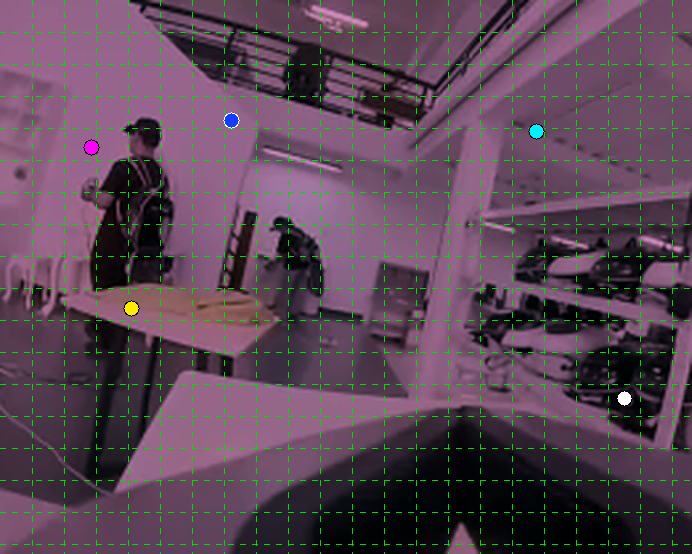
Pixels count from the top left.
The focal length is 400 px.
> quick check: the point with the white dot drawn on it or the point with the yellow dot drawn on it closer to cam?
The point with the white dot drawn on it is in front.
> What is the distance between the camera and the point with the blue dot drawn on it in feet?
I'd estimate 11.0 feet.
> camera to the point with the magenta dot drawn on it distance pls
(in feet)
Estimated at 10.2 feet.
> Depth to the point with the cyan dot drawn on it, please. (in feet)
Estimated at 10.4 feet.
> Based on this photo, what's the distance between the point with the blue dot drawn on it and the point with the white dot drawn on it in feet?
Around 11.3 feet.
